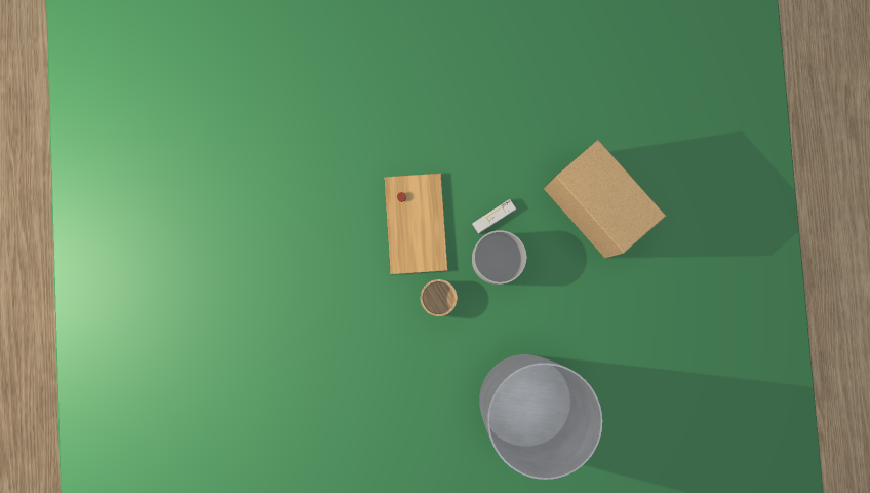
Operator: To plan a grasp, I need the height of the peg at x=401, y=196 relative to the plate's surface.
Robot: ~7mm
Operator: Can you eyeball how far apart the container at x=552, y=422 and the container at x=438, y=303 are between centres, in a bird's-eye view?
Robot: ~152mm
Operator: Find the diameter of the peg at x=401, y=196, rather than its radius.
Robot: ~10mm
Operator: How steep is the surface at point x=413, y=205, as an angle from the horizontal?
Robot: ~0°
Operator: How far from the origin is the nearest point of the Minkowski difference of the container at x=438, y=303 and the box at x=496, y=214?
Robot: ~66mm
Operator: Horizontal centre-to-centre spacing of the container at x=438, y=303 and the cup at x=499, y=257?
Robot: ~80mm
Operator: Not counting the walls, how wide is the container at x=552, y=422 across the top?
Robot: ~104mm
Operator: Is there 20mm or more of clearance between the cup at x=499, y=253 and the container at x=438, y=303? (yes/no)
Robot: yes
